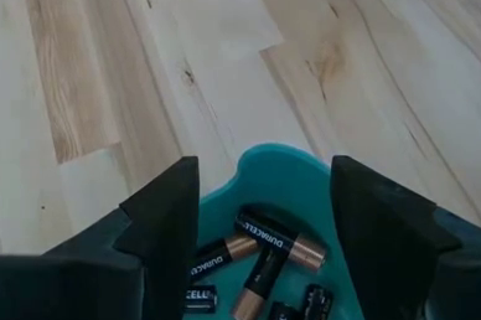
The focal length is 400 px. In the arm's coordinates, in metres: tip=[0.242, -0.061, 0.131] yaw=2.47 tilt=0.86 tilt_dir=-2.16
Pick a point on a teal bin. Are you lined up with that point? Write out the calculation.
Teal bin: pixel (283, 177)
Where the gripper would land if lowered straight down: (263, 248)
Gap right in the image ≈ 0.011 m
Gap up in the image ≈ 0.025 m
Image right, in the arm's axes = (cos(yaw), sin(yaw)) = (cos(2.47), sin(2.47)) = (-0.783, 0.622)
Image up, in the arm's axes = (-sin(yaw), cos(yaw)) = (-0.622, -0.783)
Move = gap right * image right + gap up * image up = 0.011 * (-0.783, 0.622) + 0.025 * (-0.622, -0.783) = (-0.024, -0.013) m
Target = tip + move = (0.242, -0.061) + (-0.024, -0.013) = (0.218, -0.074) m
Distance to move = sqrt((-0.024)^2 + (-0.013)^2) = 0.027 m
Lined up (within 0.02 m)? 0.027 >= 0.02, so no
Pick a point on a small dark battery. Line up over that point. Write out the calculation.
Small dark battery: pixel (200, 294)
Where the gripper would land if lowered straight down: (263, 248)
Gap right in the image ≈ -0.035 m
Gap up in the image ≈ -0.022 m
Image right, in the arm's axes = (cos(yaw), sin(yaw)) = (cos(2.47), sin(2.47)) = (-0.783, 0.622)
Image up, in the arm's axes = (-sin(yaw), cos(yaw)) = (-0.622, -0.783)
Move = gap right * image right + gap up * image up = -0.035 * (-0.783, 0.622) + (-0.022) * (-0.622, -0.783) = (0.041, -0.005) m
Target = tip + move = (0.242, -0.061) + (0.041, -0.005) = (0.283, -0.066) m
Distance to move = sqrt(0.041^2 + (-0.005)^2) = 0.041 m
Lined up already (within 0.02 m)? 0.041 >= 0.02, so no
